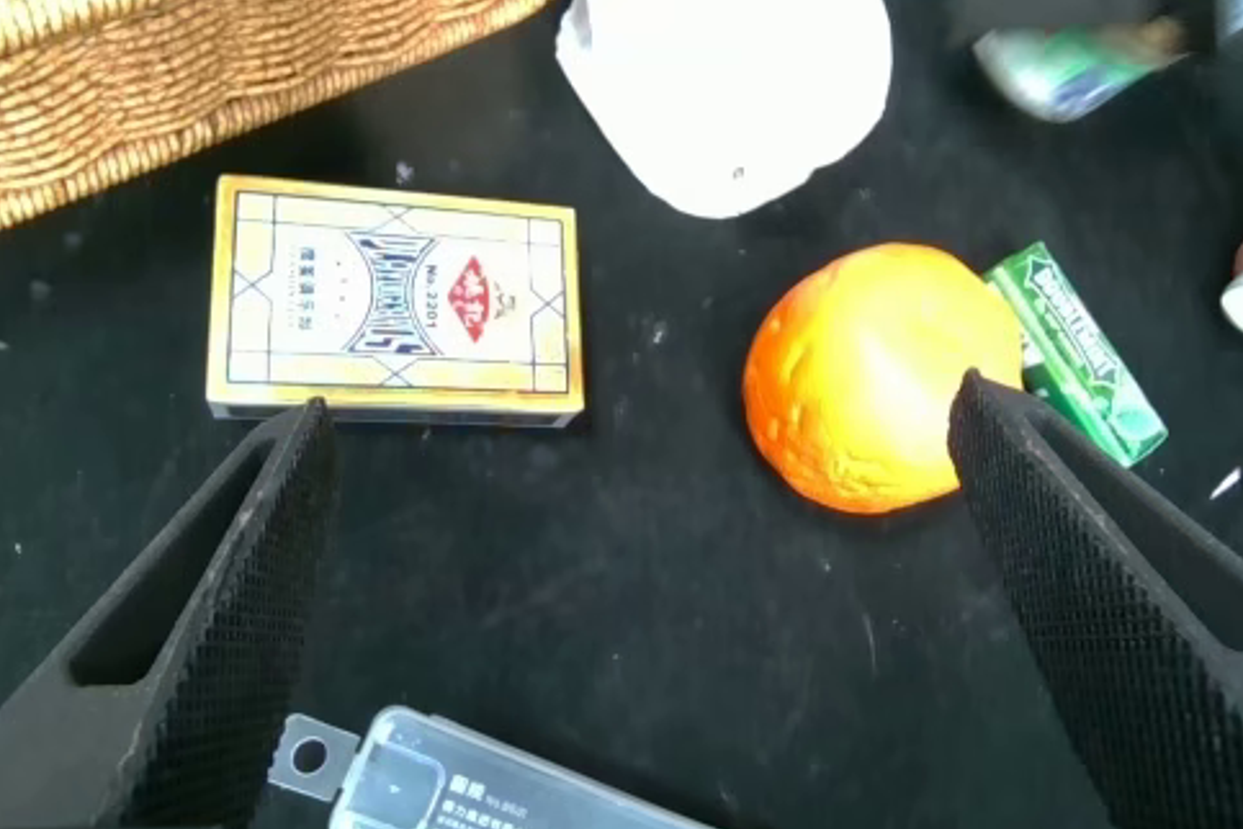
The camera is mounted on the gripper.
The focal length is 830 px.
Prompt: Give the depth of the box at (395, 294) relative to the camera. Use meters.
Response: Around 0.219 meters.

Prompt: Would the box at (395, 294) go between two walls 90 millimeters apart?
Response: yes

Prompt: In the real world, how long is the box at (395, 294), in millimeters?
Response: 94 millimeters, roughly.

